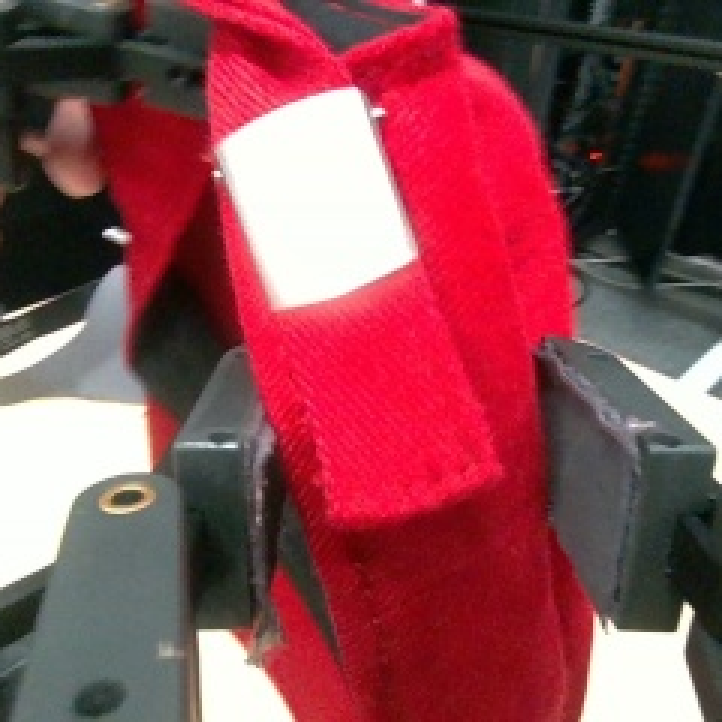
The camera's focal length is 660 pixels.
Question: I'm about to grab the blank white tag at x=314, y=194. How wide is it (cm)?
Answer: Around 2.3 cm across.

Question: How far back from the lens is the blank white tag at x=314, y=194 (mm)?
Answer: I'd estimate 97 mm.

